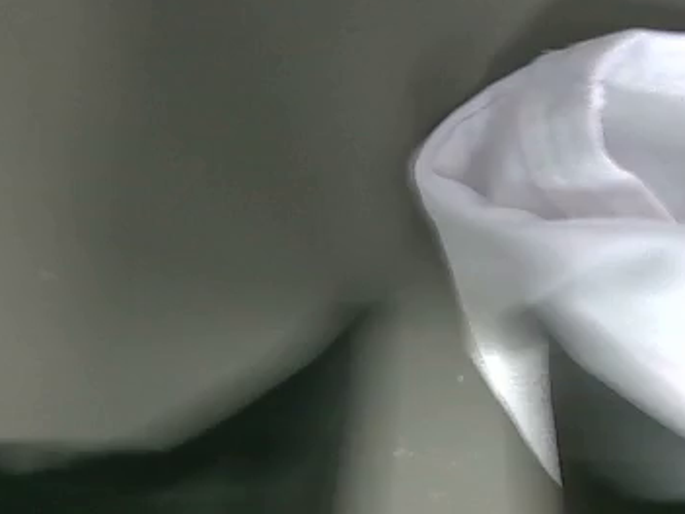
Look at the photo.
Pixel x=125, y=333 is at a depth of 15.5cm.
The segment joining pixel x=339, y=250 and pixel x=682, y=6 has a length of 7.4cm.
The depth of pixel x=641, y=380 is 15.1cm.
Depth-wise, of pixel x=339, y=250 and pixel x=682, y=6, the nearer is pixel x=682, y=6.
